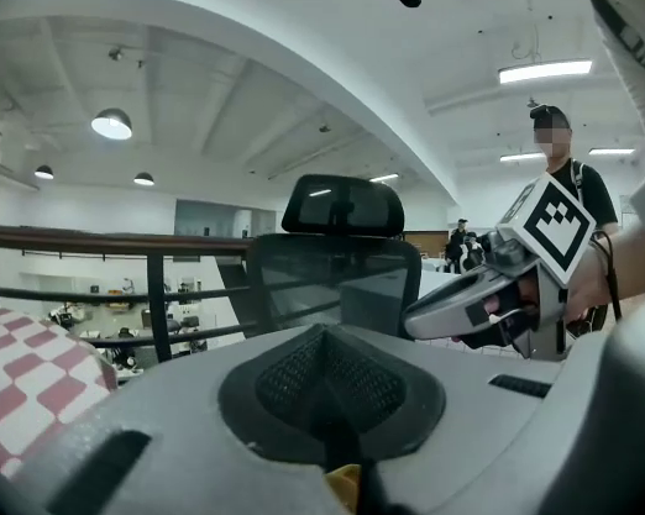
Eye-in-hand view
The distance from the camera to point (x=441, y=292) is 0.7 ft.
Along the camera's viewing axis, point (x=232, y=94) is 7.8 ft out.
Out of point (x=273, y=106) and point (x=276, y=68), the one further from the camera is point (x=273, y=106).
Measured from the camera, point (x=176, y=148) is 13.2 ft away.
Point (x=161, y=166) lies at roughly 12.9 ft from the camera.
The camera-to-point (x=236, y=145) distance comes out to 13.6 ft.
